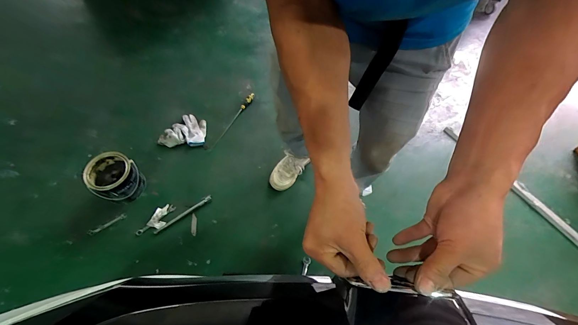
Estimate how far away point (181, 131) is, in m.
1.31
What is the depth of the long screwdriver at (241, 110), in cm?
139.3
